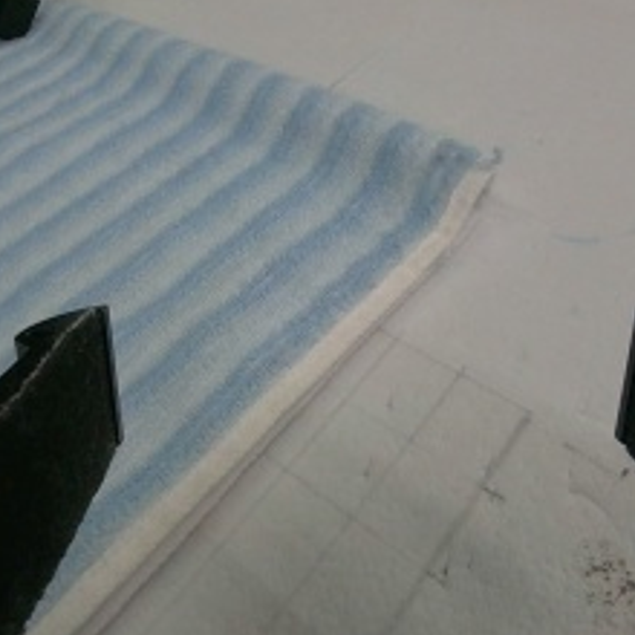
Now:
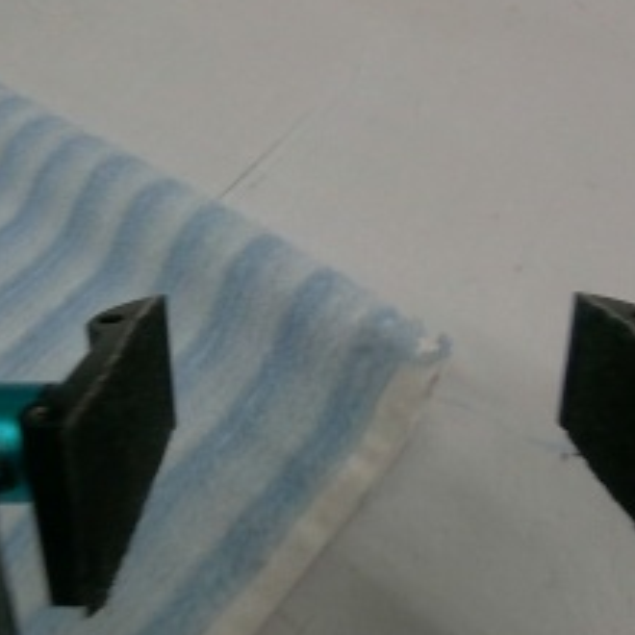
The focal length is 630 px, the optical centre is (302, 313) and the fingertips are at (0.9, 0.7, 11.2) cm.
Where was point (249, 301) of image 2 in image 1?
[354, 141]
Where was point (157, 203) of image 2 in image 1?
[278, 86]
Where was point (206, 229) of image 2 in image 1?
[318, 99]
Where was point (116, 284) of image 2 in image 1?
[247, 142]
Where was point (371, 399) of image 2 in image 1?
[447, 194]
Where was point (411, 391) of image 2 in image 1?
[474, 186]
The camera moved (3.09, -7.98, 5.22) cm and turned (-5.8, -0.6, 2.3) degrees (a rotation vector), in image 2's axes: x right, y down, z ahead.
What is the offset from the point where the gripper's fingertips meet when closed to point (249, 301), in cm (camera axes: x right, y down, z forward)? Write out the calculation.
Match in image 1: (354, 141)
Lens distortion: small
With the camera's turn undone = (354, 141) rotated by (5.8, 0.6, -2.3) degrees = (354, 68)
Parallax in y = 68 - 301 = -233 px
Pixels from centre = 68 - 313 = -245 px
Depth = (focal length · move down - pixels from centre · move ahead) / parallax = (630 · (-7.98) - (-245) · 5.22) / (-233) = (-5027.4 - (-1278.9)) / (-233) = -3748.5 / (-233) = 16.1 cm
Right of the camera = (x - centre x) · depth / focal length = (249 - 302) · 16.1 / 630 = -1.4 cm
Down from the camera = (y - centre y) · depth / focal length = (301 - 313) · 16.1 / 630 = -0.3 cm
From the fingertips = (right, down, depth) - fingertips = (-1.4, -0.3, 16.1) - (0.9, 0.7, 11.2) = (-2.3, -1.0, 4.9) cm
Between the fingers? no
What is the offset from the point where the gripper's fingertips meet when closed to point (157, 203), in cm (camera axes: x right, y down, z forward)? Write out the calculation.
Match in image 1: (278, 86)
Lens distortion: small
With the camera's turn undone = (278, 86) rotated by (5.8, 0.6, -2.3) degrees = (273, 12)
Parallax in y = 12 - 203 = -191 px
Pixels from centre = 12 - 313 = -301 px
Depth = (focal length · move down - pixels from centre · move ahead) / parallax = (630 · (-7.98) - (-301) · 5.22) / (-191) = (-5027.4 - (-1571.22)) / (-191) = -3456.18 / (-191) = 18.1 cm
Right of the camera = (x - centre x) · depth / focal length = (157 - 302) · 18.1 / 630 = -4.2 cm
Down from the camera = (y - centre y) · depth / focal length = (203 - 313) · 18.1 / 630 = -3.2 cm
From the fingertips = (right, down, depth) - fingertips = (-4.2, -3.2, 18.1) - (0.9, 0.7, 11.2) = (-5.1, -3.9, 6.9) cm
Between the fingers? no
